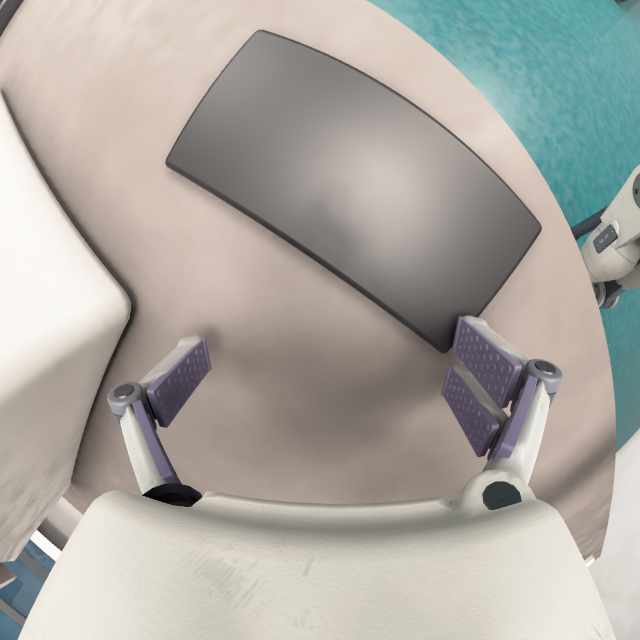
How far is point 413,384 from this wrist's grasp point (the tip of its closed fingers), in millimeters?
57

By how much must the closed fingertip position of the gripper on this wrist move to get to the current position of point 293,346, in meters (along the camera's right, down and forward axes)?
(-0.019, -0.003, 0.018)

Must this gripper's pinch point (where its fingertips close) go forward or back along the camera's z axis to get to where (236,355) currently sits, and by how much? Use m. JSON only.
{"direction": "forward", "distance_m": 0.024}

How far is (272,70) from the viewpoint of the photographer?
0.090 m

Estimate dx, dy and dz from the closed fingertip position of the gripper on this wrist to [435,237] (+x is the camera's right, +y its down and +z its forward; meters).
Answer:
(0.047, -0.055, -0.016)

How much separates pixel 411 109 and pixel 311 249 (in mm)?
81

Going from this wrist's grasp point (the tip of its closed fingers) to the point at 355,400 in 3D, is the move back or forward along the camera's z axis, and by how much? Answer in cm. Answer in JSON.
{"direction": "forward", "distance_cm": 2.7}

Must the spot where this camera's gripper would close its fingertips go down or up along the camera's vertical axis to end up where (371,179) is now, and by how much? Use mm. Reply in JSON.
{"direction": "up", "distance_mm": 78}

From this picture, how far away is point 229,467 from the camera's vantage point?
19.3 centimetres

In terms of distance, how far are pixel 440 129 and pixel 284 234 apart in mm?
87

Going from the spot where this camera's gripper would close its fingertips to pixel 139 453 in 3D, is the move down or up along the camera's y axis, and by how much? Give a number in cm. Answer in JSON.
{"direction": "down", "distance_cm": 1.9}

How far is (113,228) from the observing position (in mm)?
131

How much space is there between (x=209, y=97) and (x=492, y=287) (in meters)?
0.168

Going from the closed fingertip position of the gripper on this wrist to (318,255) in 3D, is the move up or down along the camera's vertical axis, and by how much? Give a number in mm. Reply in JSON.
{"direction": "up", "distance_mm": 46}

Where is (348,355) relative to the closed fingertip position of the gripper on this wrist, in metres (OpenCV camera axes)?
(0.011, 0.001, 0.017)

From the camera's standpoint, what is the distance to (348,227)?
0.115 meters

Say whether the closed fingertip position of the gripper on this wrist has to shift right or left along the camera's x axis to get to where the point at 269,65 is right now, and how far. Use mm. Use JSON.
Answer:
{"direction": "left", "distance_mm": 28}

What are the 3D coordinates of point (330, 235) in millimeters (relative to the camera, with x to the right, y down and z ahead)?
(5, -37, 117)

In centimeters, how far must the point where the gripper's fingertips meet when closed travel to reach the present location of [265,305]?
4.3

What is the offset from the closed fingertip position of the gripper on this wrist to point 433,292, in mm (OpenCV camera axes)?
(49, -30, -7)
